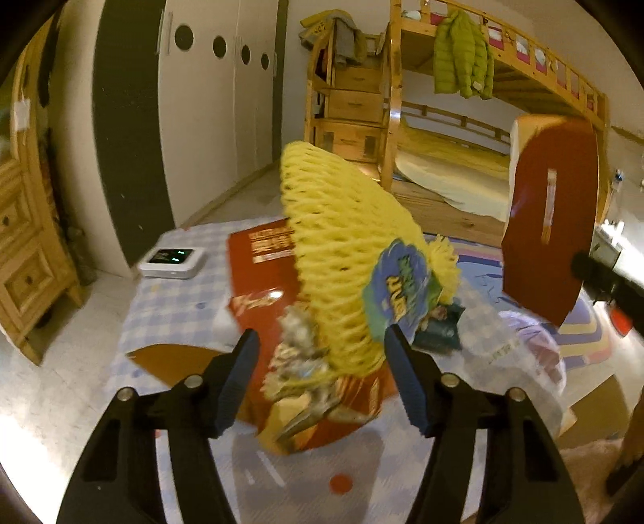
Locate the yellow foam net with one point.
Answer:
(334, 242)

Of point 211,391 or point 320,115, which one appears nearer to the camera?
point 211,391

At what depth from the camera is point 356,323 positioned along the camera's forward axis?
125mm

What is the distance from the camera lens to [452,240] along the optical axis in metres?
1.302

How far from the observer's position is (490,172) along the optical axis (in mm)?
1753

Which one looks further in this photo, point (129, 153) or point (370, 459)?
point (129, 153)

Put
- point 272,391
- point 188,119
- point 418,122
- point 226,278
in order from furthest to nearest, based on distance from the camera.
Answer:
point 418,122 > point 188,119 > point 226,278 > point 272,391

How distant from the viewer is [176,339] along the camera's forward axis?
0.206 meters

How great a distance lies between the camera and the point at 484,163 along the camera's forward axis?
1780mm

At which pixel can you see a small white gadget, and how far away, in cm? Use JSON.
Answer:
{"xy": [173, 262], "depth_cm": 28.0}

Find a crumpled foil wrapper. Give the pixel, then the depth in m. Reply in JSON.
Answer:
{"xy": [298, 343], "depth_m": 0.146}

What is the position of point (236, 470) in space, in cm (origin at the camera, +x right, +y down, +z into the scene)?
(-5.6, 13.3, 12.0)

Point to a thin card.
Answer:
[548, 218]

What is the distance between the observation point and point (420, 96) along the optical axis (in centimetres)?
192.4

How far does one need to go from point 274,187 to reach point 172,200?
0.942 meters

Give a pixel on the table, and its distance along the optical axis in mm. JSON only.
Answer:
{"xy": [173, 315], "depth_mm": 231}

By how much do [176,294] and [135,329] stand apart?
0.068m

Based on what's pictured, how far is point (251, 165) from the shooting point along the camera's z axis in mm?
1903

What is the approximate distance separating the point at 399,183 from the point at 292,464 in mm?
1310

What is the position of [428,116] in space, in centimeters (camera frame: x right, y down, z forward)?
(111.7, -161.8, 202.0)

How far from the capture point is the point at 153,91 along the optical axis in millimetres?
674

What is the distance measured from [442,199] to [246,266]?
4.326 feet

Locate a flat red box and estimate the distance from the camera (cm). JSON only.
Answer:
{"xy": [258, 282], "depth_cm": 15.8}
